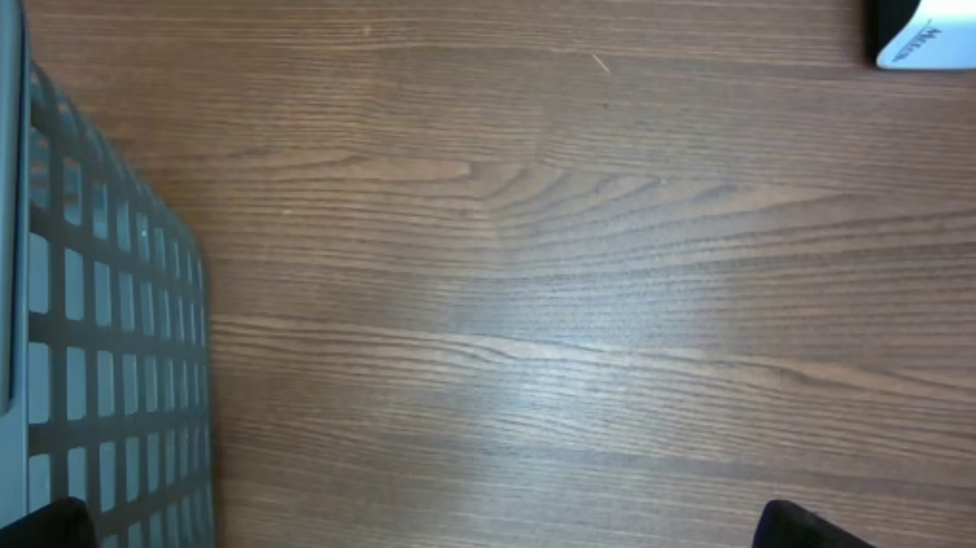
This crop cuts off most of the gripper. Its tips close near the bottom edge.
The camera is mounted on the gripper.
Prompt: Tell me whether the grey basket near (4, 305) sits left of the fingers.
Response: Yes.

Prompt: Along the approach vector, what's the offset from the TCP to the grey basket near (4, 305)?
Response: Along the gripper's pointing direction, the grey basket near (4, 305) lies ahead of the fingertips by 78 millimeters.

